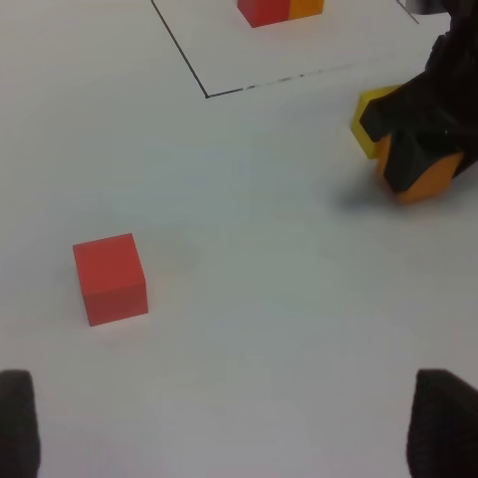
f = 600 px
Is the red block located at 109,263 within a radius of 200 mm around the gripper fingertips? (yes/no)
No
